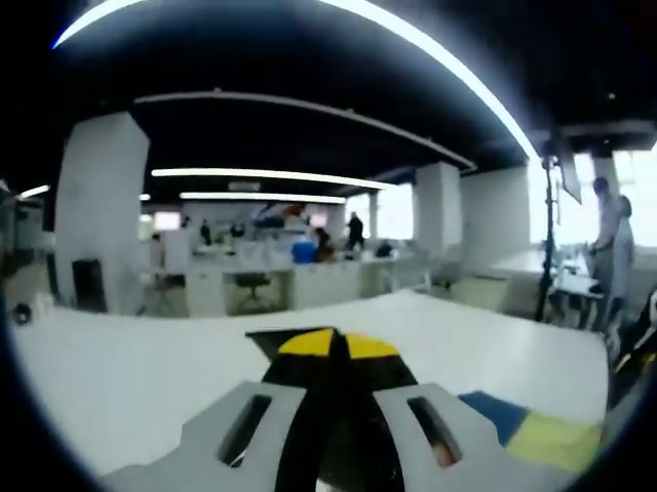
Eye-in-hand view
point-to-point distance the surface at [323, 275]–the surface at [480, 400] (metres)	2.17
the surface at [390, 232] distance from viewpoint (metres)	6.51
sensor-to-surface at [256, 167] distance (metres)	4.63
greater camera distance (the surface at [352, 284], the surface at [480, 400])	surface at [352, 284]
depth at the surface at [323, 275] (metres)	2.42
